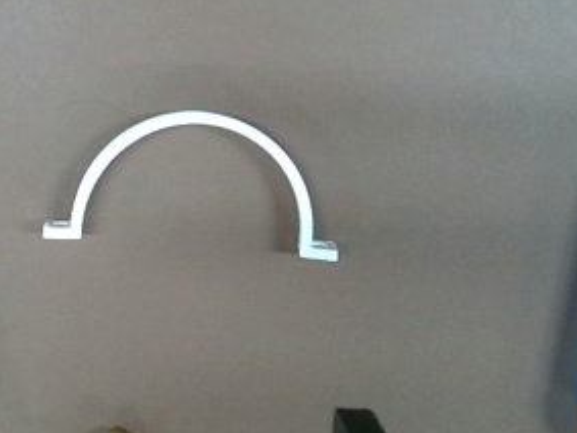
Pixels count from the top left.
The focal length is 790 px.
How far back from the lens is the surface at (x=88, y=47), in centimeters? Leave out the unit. 51
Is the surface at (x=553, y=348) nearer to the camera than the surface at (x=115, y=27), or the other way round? surface at (x=115, y=27)
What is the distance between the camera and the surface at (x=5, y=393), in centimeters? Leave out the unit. 55
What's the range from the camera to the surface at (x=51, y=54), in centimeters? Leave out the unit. 51
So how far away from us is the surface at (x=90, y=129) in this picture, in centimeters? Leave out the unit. 52
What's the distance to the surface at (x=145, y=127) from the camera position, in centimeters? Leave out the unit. 50
